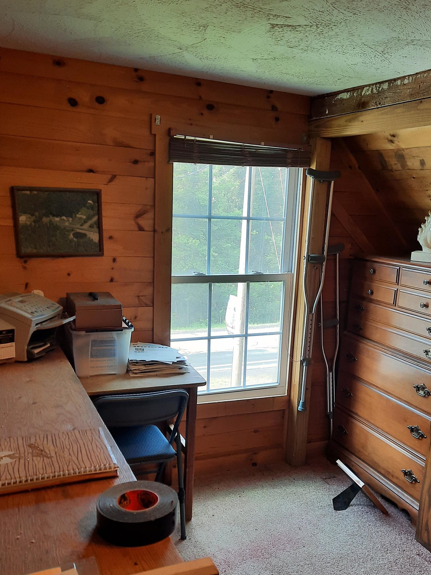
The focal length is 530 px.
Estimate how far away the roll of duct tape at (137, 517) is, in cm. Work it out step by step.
Edges: (96, 507), (177, 507)
Physical span ≈ 15.6 cm
Apparent span = 177 − 96 = 81 px
Depth = focal length × physical span / apparent span = 530 × 15.6 / 81 = 102.1 cm
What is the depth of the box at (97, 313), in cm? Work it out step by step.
Edges: (66, 310), (122, 310)
Physical span ≈ 28.0 cm
Apparent span = 122 − 66 = 56 px
Depth = focal length × physical span / apparent span = 530 × 28.0 / 56 = 265.0 cm
